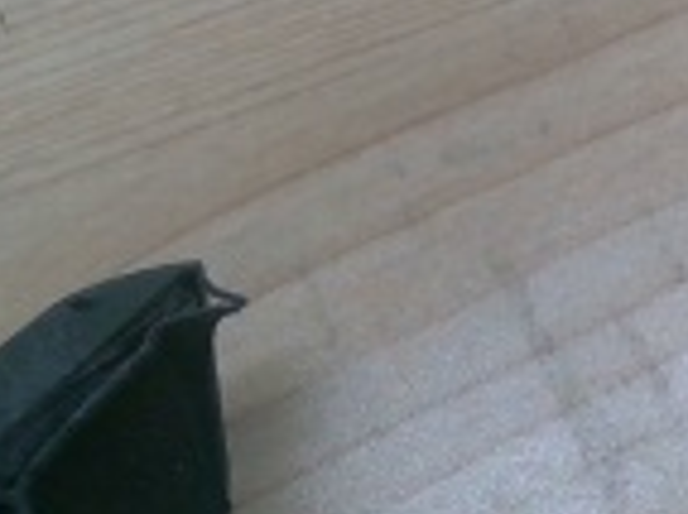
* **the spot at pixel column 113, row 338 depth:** 8 centimetres
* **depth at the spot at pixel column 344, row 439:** 11 centimetres
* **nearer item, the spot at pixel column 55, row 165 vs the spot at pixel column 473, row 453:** The spot at pixel column 473, row 453
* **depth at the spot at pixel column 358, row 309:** 11 centimetres
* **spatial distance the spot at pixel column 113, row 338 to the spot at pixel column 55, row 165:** 5 centimetres
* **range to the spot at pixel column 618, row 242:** 11 centimetres
